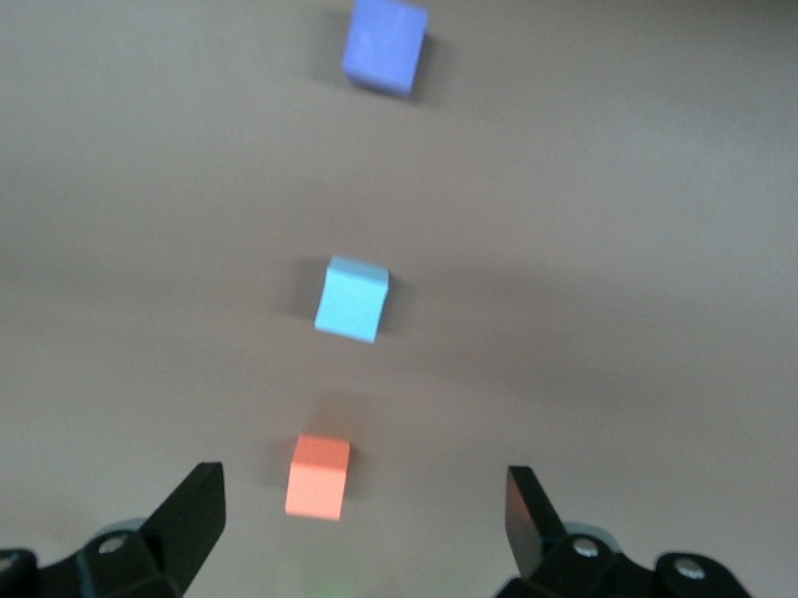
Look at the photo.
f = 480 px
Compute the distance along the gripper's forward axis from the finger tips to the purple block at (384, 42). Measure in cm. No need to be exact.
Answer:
That'd be 27 centimetres.
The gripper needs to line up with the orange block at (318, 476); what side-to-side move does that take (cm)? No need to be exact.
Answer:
Maybe 8 centimetres left.
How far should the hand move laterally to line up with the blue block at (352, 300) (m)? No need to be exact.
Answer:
About 0.03 metres left, I think.
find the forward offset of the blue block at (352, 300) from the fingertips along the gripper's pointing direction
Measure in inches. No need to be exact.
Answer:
Approximately 12 inches.
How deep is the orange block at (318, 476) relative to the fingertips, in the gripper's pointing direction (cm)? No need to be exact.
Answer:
Approximately 34 centimetres.
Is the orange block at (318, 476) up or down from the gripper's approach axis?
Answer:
Shift down.
